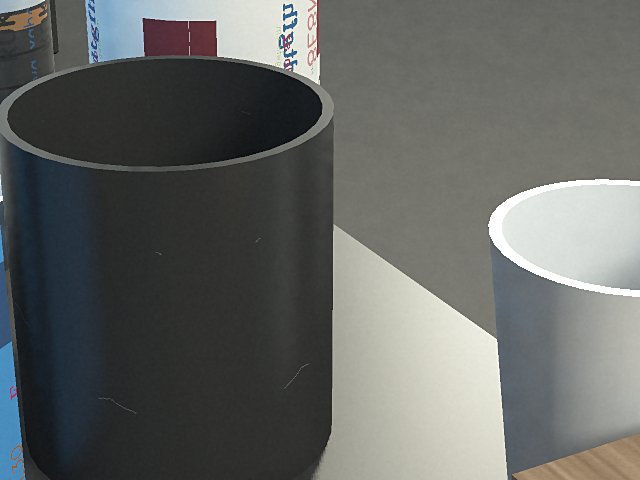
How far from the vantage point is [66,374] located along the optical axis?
37.7 cm

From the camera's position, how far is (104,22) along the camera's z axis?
461mm

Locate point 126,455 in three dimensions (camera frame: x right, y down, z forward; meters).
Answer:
(-0.050, 0.055, 0.380)

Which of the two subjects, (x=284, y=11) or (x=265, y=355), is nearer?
(x=265, y=355)

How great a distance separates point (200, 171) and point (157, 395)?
0.062 metres

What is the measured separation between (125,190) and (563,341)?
0.352 ft

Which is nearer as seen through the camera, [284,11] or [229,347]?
[229,347]

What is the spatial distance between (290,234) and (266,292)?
0.016 m

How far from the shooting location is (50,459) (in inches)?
15.58

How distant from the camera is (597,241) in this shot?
0.378 meters

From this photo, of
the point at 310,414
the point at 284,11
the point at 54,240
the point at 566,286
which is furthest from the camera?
the point at 284,11

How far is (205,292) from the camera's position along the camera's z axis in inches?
14.21

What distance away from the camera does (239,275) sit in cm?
36.3

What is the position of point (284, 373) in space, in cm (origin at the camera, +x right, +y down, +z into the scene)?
(-0.9, 3.5, 38.3)

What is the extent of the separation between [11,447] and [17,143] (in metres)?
0.082

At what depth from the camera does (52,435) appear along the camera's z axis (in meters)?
0.391

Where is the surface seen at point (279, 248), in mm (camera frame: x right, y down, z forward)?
(-10, 2, 367)

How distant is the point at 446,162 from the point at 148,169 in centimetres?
190.1

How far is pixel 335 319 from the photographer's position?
0.483 m

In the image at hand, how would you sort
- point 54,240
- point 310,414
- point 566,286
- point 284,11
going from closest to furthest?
point 566,286 → point 54,240 → point 310,414 → point 284,11

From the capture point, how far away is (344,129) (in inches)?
92.77

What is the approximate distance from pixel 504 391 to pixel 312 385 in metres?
0.060

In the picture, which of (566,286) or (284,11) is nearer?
(566,286)
